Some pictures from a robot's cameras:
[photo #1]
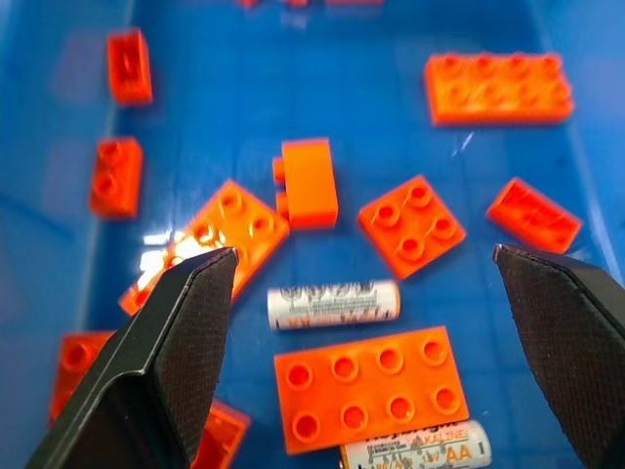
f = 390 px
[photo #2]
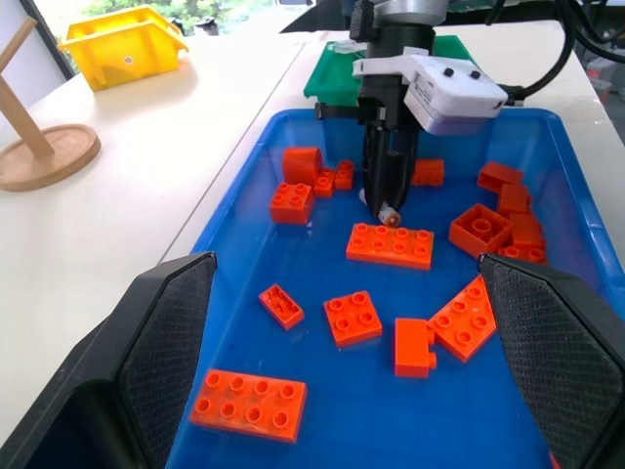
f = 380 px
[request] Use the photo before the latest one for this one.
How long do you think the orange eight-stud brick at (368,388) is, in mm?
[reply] ~60 millimeters.
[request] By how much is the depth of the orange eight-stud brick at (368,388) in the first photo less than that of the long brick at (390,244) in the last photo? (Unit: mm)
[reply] 159 millimeters.
